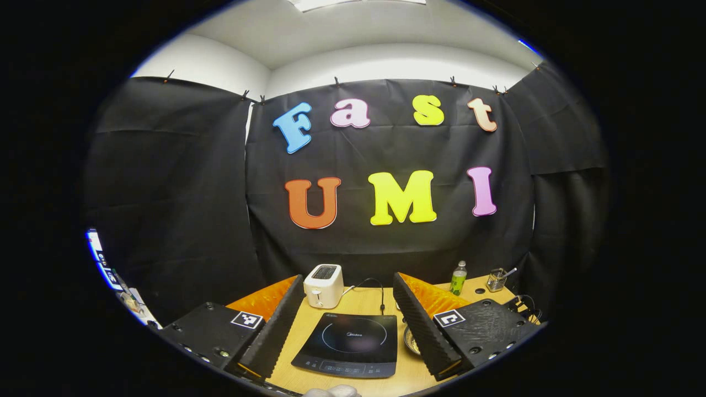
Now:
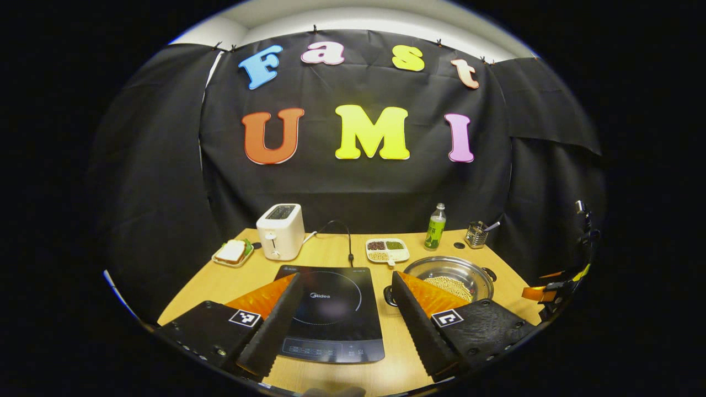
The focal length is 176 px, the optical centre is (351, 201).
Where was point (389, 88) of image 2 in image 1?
[414, 150]
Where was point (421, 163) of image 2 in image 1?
[447, 222]
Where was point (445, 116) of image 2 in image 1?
[468, 171]
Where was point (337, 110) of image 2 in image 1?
[370, 179]
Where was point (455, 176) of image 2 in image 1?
[480, 227]
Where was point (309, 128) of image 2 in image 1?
[346, 197]
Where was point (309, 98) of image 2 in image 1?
[343, 166]
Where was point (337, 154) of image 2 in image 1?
[372, 221]
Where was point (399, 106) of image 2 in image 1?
[425, 169]
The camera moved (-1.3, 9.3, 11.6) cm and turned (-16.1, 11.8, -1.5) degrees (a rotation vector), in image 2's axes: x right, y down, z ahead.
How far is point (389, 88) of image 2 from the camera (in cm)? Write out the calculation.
In image 1: (414, 150)
Lens distortion: too large to triangulate
Estimated depth ≈ 65.2 cm
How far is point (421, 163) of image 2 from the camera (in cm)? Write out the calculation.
In image 1: (447, 222)
Lens distortion: too large to triangulate
Estimated depth ≈ 77.2 cm
